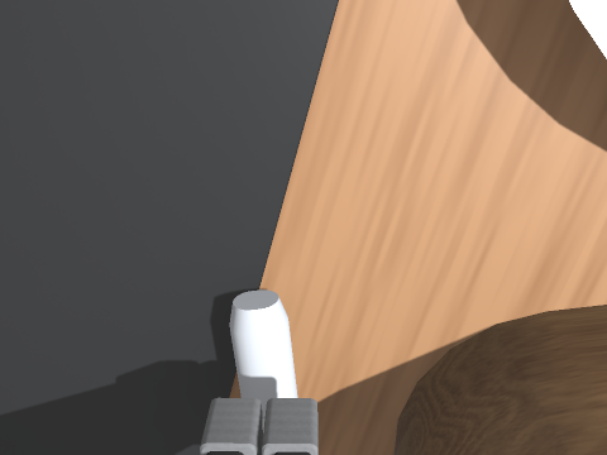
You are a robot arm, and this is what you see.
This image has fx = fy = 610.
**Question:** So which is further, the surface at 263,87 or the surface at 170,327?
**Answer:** the surface at 170,327

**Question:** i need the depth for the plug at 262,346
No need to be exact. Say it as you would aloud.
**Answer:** fourteen centimetres

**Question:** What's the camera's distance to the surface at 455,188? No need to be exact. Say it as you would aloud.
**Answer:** fourteen centimetres

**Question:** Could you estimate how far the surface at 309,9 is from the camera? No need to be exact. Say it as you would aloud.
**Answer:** twelve centimetres

